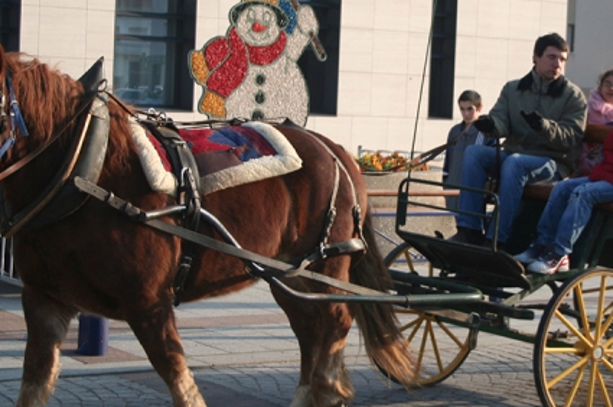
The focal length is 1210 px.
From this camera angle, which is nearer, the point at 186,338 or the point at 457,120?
the point at 186,338

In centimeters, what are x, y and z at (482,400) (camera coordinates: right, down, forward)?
(111, 125, 764)

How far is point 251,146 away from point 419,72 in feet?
49.9

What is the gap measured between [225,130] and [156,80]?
13652mm

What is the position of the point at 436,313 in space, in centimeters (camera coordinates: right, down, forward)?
(79, 67, 732)

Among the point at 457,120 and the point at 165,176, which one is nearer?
the point at 165,176

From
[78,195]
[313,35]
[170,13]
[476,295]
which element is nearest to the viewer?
[78,195]

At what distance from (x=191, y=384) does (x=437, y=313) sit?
1941mm

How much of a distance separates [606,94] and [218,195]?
3955 millimetres

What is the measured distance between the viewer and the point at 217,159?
6.20 m

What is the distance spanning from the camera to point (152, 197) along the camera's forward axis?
19.4ft

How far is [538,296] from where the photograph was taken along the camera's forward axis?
11931 millimetres

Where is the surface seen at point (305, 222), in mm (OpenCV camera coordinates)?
(-7, 105, 6552)

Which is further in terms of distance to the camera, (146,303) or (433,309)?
(433,309)

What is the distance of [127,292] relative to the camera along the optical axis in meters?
5.78

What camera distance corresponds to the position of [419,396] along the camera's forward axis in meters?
7.70

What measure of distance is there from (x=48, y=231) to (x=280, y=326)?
15.3ft

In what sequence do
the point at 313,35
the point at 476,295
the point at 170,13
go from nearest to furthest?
the point at 476,295
the point at 313,35
the point at 170,13

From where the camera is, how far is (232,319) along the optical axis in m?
10.4

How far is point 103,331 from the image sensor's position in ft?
28.2

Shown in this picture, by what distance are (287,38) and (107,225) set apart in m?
6.56

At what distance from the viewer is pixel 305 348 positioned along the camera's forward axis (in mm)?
6715

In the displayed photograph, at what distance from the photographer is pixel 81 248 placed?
18.8ft
